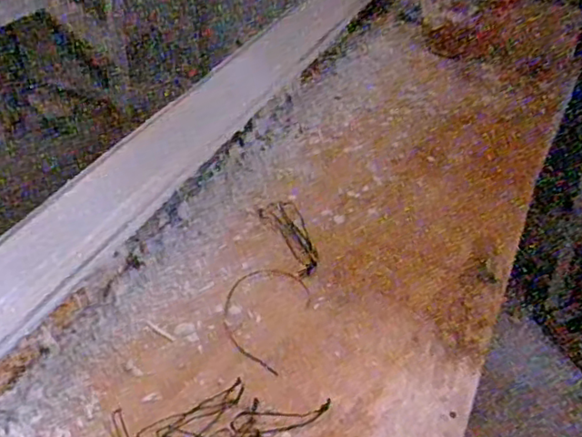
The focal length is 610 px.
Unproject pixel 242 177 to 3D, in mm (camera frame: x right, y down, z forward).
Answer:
(-74, -63, 938)

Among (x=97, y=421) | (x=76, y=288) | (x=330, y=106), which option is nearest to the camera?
(x=97, y=421)

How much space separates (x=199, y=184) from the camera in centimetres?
90.4

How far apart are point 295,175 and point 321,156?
0.07 metres

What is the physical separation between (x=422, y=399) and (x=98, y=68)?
5.325 feet

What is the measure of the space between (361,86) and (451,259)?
0.46m

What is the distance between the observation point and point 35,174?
6.800 ft

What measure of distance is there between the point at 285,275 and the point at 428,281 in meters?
0.19

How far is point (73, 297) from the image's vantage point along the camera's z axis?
0.71m

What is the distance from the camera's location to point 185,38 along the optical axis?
199.5 cm

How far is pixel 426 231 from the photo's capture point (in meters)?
0.86

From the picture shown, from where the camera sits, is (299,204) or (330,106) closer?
(299,204)

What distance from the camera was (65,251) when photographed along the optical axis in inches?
28.78

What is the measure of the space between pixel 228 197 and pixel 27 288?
1.034 ft

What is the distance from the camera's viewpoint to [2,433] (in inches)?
24.13

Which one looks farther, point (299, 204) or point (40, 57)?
point (40, 57)

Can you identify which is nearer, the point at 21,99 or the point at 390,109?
the point at 390,109

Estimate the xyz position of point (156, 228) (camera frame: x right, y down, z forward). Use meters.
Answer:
(-0.184, 0.014, 0.842)

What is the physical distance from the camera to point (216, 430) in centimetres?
62.5

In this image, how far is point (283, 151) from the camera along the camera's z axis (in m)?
1.00

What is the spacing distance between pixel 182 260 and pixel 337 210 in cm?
24.2

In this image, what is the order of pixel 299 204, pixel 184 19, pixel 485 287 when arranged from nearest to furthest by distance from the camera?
pixel 485 287
pixel 299 204
pixel 184 19

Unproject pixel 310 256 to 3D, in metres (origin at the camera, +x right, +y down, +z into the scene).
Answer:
(0.026, 0.051, 0.833)
